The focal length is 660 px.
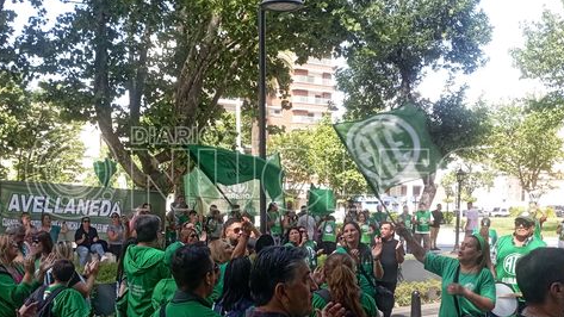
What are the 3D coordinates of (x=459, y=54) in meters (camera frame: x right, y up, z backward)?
(8.57, 5.03, -32.28)

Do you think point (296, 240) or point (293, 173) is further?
point (293, 173)

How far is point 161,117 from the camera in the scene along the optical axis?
15.6 meters

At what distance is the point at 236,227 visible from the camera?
6547mm

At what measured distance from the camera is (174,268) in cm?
345

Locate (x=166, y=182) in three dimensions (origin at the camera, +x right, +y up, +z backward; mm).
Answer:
(-2995, -633, -17089)

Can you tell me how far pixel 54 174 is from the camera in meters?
28.2

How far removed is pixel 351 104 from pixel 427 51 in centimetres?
476

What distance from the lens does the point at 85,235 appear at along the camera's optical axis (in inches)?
536

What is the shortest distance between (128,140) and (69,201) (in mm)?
2158

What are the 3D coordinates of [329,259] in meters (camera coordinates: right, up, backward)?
(0.30, -0.64, -4.21)

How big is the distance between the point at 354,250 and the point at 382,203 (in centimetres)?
85

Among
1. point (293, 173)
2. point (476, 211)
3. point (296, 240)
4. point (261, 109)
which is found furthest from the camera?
point (293, 173)

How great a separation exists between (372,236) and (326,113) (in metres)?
45.2

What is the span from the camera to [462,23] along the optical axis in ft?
105

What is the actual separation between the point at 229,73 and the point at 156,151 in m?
3.39

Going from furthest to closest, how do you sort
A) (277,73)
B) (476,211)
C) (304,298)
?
(476,211) > (277,73) > (304,298)

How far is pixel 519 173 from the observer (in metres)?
57.8

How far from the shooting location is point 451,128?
3347 centimetres

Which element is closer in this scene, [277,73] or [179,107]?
[179,107]

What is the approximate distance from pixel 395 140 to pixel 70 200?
444 inches

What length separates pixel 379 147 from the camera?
6924mm

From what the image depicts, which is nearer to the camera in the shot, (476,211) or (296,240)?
(296,240)
